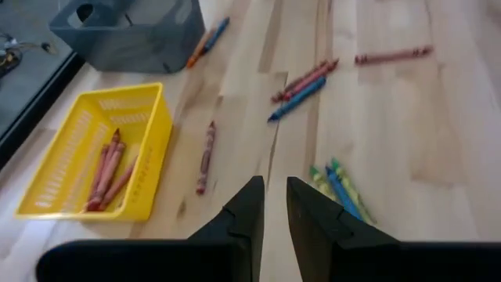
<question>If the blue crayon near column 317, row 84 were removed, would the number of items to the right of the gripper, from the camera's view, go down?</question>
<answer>Yes.</answer>
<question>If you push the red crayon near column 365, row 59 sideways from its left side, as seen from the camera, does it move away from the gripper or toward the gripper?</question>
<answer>Away from the gripper.</answer>
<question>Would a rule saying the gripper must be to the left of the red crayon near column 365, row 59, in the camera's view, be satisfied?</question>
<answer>Yes.</answer>
